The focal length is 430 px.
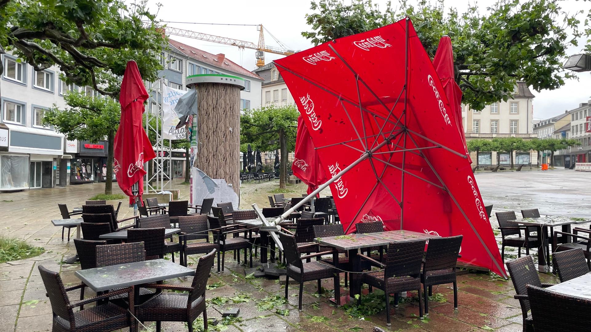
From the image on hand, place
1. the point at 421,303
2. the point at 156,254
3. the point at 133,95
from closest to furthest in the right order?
the point at 421,303 → the point at 156,254 → the point at 133,95

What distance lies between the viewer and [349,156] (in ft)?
23.4

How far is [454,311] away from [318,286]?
1752 mm

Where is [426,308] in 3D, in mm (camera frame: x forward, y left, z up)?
(4949, -1522, -1658)

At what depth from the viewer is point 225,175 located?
11742 mm

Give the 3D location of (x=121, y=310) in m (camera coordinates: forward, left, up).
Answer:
(3.88, 1.58, -1.31)

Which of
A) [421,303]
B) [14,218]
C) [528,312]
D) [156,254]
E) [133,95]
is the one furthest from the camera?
[14,218]

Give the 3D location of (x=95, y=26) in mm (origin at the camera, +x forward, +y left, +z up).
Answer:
(6445, 3014, 2103)

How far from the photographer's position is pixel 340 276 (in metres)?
6.56

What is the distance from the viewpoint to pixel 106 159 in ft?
126

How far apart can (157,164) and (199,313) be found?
531 inches

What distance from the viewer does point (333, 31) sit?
31.7 ft

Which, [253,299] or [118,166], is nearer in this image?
[253,299]

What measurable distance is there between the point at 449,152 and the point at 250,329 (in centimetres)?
303

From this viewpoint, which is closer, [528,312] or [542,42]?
[528,312]

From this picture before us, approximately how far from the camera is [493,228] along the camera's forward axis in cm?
1140

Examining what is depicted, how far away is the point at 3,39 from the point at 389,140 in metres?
5.95

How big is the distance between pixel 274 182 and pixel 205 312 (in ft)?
106

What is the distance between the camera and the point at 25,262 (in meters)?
7.50

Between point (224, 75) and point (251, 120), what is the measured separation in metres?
15.8

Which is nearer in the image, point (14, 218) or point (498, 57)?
point (498, 57)

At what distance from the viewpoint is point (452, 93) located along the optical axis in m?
5.39

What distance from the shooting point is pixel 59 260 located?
7.73 metres
